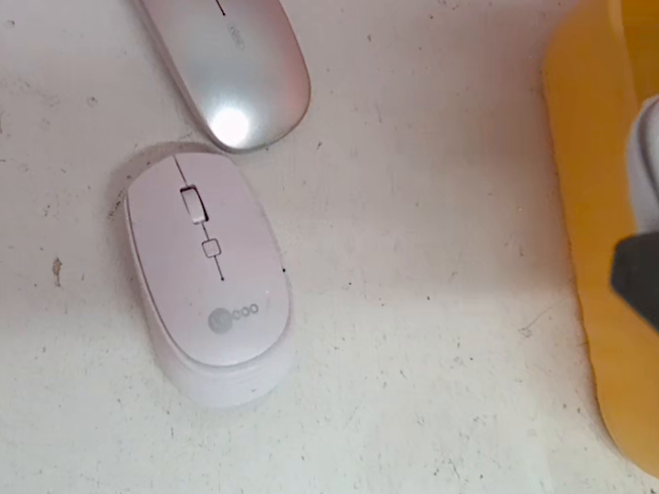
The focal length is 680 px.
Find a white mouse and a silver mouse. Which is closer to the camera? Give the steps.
White mouse: pixel (207, 256), depth: about 26.4 cm
Silver mouse: pixel (207, 1), depth: about 29.5 cm
Compare the depths: 26.4 < 29.5
Answer: white mouse
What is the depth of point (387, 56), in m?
0.326
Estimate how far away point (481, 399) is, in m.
0.309
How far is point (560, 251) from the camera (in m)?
0.329
